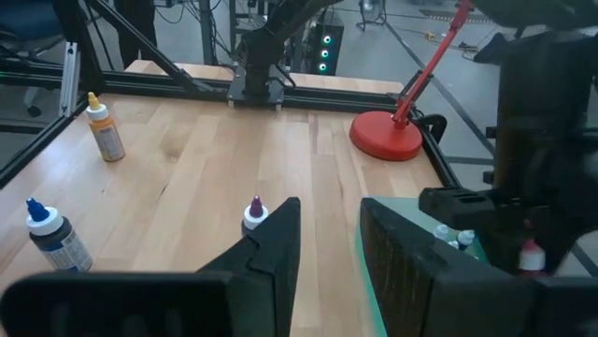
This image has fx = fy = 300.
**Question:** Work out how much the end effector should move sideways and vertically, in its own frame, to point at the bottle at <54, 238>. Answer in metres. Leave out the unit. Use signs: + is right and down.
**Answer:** -0.266, 0.124

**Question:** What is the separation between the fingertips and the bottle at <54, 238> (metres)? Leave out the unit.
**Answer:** 0.341

